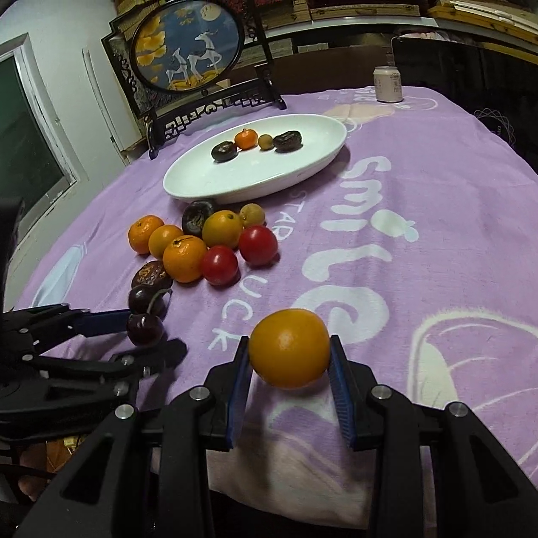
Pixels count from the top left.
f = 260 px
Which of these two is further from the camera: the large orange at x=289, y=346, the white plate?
The white plate.
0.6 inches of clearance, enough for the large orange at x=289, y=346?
Nope.
